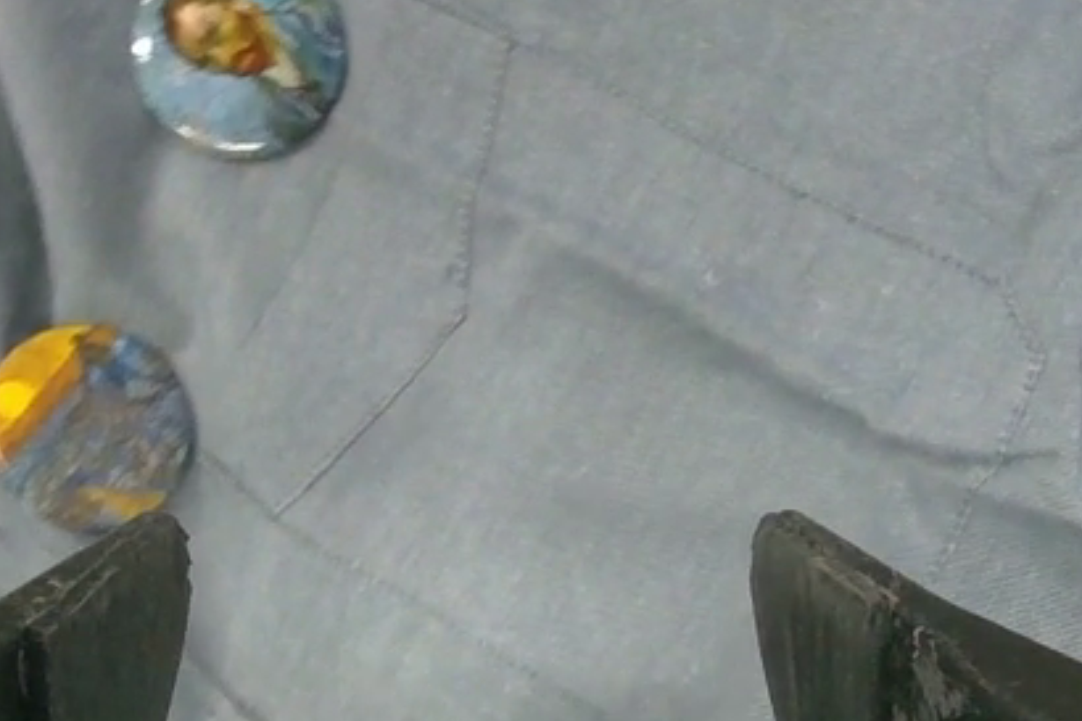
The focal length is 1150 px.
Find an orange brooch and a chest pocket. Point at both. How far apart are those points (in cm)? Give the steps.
Orange brooch: at (88, 426), depth ~ 24.2 cm
Chest pocket: at (713, 268), depth ~ 22.2 cm
Gap in the image plane ~ 13.2 cm
Depth gap = 24.2 - 22.2 = 2.0 cm
Total distance = sqrt(gap in the image plane**2 + depth gap**2) = sqrt(13.2**2 + 2.0**2) = 13.4 cm
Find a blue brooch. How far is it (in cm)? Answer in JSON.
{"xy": [241, 48], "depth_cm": 24.0}
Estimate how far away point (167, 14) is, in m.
0.24
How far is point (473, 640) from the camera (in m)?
0.23
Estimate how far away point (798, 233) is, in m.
0.22
